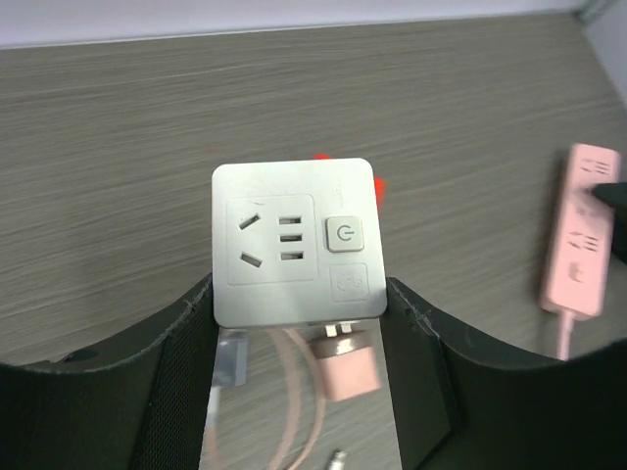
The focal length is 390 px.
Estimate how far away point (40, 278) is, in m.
0.267
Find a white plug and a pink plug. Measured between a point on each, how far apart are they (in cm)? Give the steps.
White plug: at (297, 235), depth ≈ 13.2 cm
Pink plug: at (573, 293), depth ≈ 35.8 cm
Difference in the image plane ≈ 25.5 cm
Depth difference = 35.8 - 13.2 = 22.6 cm
Straight-line distance = √(difference in the image plane² + depth difference²) = √(25.5² + 22.6²) = 34.1 cm
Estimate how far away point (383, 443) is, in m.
0.300
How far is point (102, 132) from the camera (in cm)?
31.2
